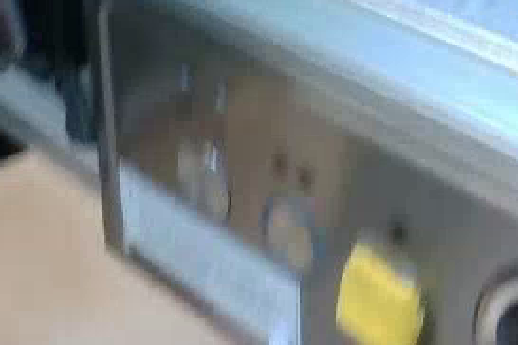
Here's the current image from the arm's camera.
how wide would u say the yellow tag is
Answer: 2.1 centimeters
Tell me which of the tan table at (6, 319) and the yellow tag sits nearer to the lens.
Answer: the yellow tag
